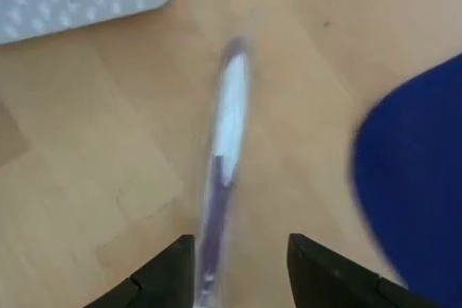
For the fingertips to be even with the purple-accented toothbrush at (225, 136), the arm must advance 52mm.
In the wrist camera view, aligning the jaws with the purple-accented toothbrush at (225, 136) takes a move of 2mm left and 25mm up.
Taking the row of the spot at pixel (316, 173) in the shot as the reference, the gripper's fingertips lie below it.
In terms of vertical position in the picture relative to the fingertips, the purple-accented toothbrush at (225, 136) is further up.
